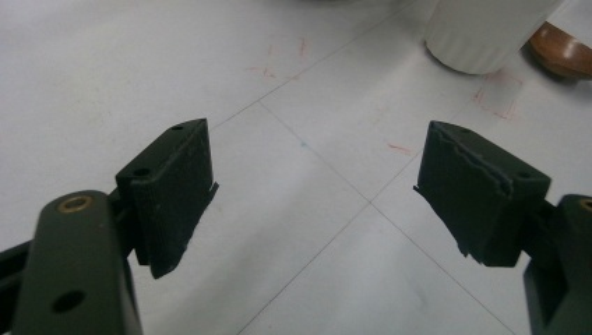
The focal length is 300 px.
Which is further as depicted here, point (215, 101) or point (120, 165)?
point (215, 101)

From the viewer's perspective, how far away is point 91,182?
0.492 feet

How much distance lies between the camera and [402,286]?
5.40 inches

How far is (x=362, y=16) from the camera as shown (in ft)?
0.782

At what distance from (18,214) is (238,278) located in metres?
0.106

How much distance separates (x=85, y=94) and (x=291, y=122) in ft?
0.403

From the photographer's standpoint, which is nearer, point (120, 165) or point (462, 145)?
point (462, 145)

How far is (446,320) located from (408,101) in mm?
129

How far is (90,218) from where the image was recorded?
0.067m

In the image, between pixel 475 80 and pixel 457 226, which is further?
pixel 475 80

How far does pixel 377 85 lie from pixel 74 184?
184 millimetres

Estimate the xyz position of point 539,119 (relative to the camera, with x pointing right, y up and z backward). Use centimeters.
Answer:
(16.3, 3.2, -19.9)

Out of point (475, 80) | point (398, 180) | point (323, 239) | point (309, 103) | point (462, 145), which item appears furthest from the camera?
point (475, 80)

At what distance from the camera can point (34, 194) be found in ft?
0.472

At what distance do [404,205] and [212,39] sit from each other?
0.549ft

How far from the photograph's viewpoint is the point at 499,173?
0.239 feet

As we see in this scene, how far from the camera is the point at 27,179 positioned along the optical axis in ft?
0.485

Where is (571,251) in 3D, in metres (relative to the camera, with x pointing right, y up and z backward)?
(0.056, -0.017, -0.060)

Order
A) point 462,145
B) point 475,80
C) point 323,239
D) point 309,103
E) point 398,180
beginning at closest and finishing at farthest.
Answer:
point 462,145 < point 323,239 < point 398,180 < point 309,103 < point 475,80

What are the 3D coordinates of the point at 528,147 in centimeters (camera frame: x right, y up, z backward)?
(14.5, 1.2, -18.6)

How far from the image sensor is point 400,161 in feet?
0.567

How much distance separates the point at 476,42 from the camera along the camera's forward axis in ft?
0.617

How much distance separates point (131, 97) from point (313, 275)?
146 millimetres
